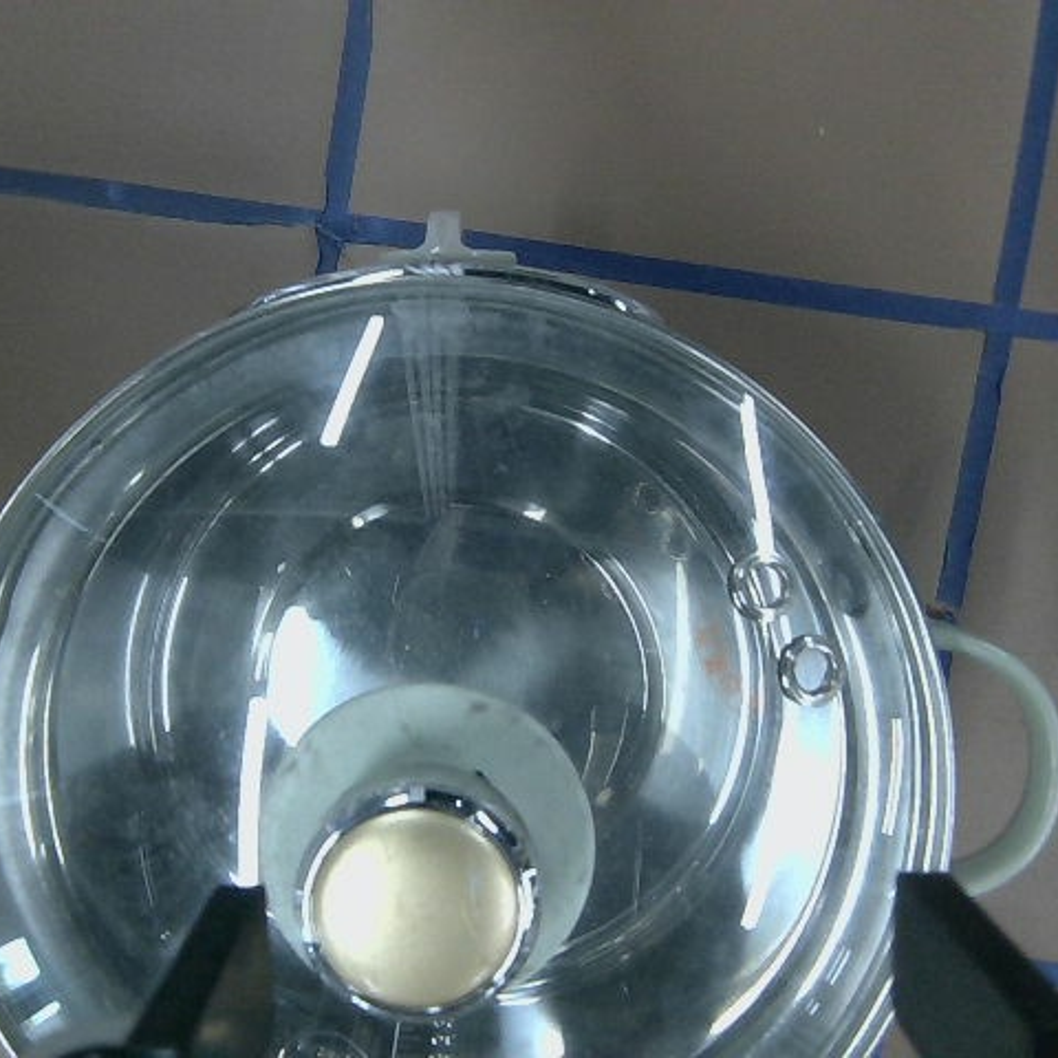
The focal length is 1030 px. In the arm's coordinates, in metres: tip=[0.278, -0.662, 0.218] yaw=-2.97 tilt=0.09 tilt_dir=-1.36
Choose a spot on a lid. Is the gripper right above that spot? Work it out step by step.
Lid: at (437, 611)
Spot straight below the gripper: (560, 820)
Offset right in the image ≈ -0.029 m
Offset up in the image ≈ 0.032 m
Image right, in the arm's axes = (cos(yaw), sin(yaw)) = (cos(-2.97), sin(-2.97)) = (-0.985, -0.171)
Image up, in the arm's axes = (-sin(yaw), cos(yaw)) = (0.171, -0.985)
Move = offset right × image right + offset up × image up = -0.029 × (-0.985, -0.171) + 0.032 × (0.171, -0.985) = (0.034, -0.027) m
Target = tip + move = (0.278, -0.662) + (0.034, -0.027) = (0.312, -0.689) m
Distance to move = √(0.034² + (-0.027)²) = 0.043 m
Lined up (within 0.02 m)? 0.043 ≥ 0.02, so no
